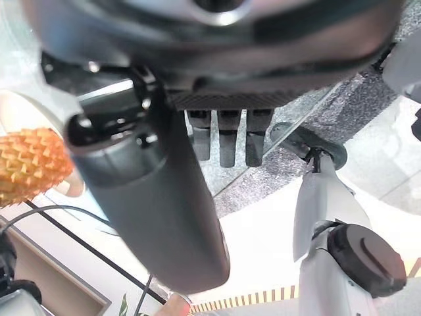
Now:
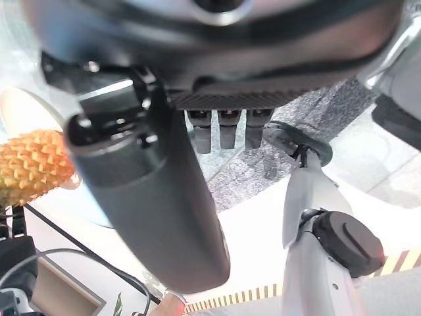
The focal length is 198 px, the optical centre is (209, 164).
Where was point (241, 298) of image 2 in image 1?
[247, 301]
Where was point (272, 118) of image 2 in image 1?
[281, 120]
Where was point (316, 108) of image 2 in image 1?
[330, 109]
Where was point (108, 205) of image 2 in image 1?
on the gripper
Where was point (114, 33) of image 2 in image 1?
on the gripper
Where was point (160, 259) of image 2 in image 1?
on the gripper
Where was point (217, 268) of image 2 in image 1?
on the gripper
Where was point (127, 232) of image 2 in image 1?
on the gripper
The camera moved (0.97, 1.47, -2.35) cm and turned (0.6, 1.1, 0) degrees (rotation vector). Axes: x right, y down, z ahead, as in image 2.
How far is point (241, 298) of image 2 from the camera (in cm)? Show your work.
Match in image 1: (247, 301)
Lens distortion: small
With the camera's turn undone = (247, 301) rotated by (-0.6, -1.1, 0) degrees = (243, 304)
Disparity in y = 304 - 298 = 6 px, too small to triangulate
Depth by eye: about 109.5 cm
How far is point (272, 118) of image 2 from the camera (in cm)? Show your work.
Match in image 1: (281, 120)
Lens distortion: small
With the camera's turn undone = (281, 120) rotated by (-0.6, -1.1, 0) degrees = (277, 122)
Disparity in x = 277 - 272 = 5 px, too small to triangulate
Depth by eye: about 58.4 cm
